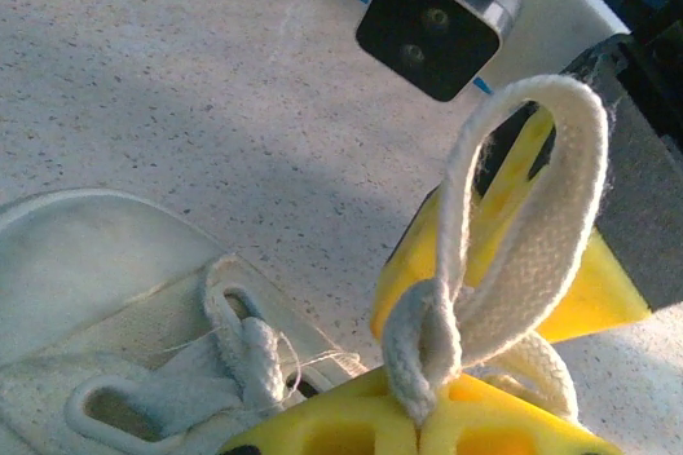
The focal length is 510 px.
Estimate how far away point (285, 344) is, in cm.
12.5
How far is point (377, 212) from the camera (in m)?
0.295
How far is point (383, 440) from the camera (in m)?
0.067
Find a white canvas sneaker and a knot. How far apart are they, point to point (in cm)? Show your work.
White canvas sneaker: at (148, 344), depth ≈ 11.1 cm
Knot: at (421, 336), depth ≈ 7.8 cm
Offset in the image plane ≈ 6.1 cm
Depth offset = 11.1 − 7.8 = 3.3 cm
Total distance = √(offset in the image plane² + depth offset²) = √(6.1² + 3.3²) = 6.9 cm
